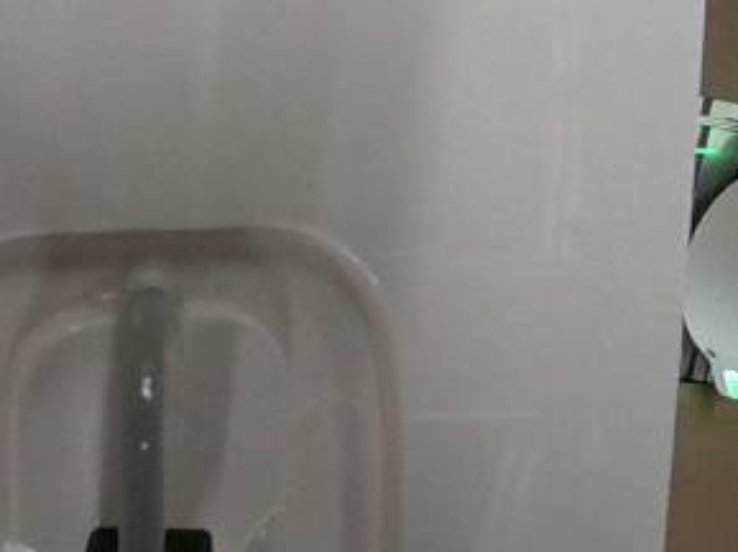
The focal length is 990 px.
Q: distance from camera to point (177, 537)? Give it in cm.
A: Maybe 15.5 centimetres.
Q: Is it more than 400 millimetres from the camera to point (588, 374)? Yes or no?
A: no
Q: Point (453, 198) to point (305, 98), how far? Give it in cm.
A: Around 3.8 centimetres.
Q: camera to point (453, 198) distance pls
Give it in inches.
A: Maybe 8.2 inches.
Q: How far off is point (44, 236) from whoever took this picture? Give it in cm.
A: 17.7 centimetres, roughly.
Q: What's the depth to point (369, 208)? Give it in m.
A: It's about 0.203 metres away.
